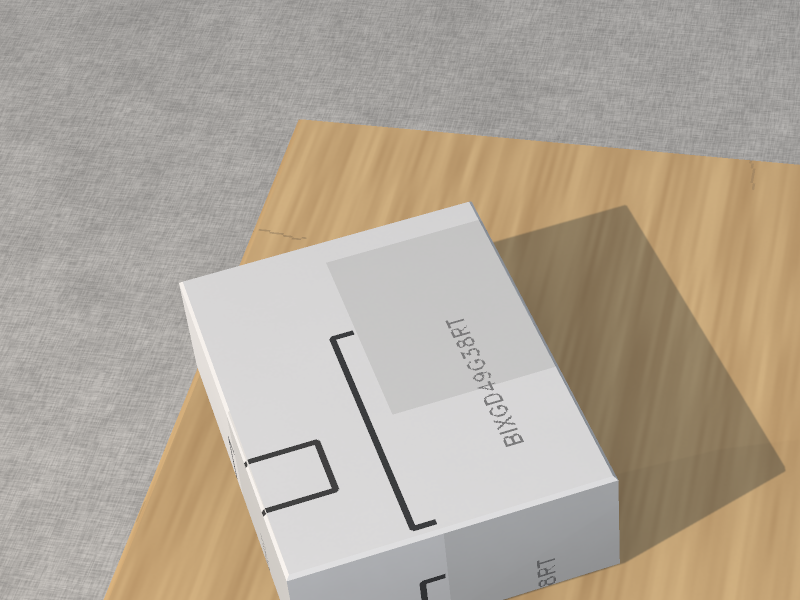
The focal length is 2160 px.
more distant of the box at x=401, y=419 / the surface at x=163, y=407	the surface at x=163, y=407
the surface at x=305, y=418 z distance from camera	45 cm
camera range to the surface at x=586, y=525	44 cm
